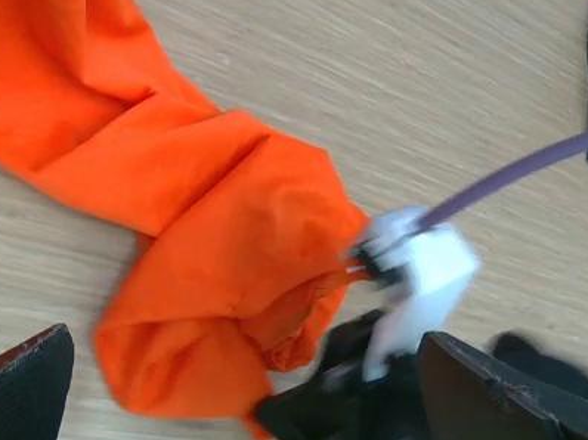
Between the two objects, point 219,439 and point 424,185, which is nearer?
point 219,439

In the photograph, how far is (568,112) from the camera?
0.674m

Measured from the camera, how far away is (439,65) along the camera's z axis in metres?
0.575

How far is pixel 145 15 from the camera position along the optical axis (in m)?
0.417

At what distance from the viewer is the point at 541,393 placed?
10.0 cm

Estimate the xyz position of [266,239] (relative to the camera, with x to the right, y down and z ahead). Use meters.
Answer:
(-0.017, 0.012, 0.353)

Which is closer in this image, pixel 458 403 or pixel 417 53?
pixel 458 403

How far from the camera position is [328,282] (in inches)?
14.32

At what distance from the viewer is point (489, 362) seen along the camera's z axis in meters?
0.119

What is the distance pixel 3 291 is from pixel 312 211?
0.192 m

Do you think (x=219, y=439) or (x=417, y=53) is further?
(x=417, y=53)

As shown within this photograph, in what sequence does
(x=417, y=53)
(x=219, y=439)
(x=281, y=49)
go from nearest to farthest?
(x=219, y=439)
(x=281, y=49)
(x=417, y=53)

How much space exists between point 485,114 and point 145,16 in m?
0.346

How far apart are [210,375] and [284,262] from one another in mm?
83

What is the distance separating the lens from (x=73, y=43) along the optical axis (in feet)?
0.997

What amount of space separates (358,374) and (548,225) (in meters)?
0.411

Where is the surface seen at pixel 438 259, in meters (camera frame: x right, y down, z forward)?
(0.064, 0.018, 0.264)

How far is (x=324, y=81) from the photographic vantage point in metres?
0.491

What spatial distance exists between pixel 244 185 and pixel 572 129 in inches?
18.43

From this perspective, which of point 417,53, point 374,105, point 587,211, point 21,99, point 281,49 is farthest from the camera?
point 587,211

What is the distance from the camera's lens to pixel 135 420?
34.3cm

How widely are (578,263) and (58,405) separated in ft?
1.976

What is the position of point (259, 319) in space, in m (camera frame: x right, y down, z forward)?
(-0.022, 0.062, 0.357)
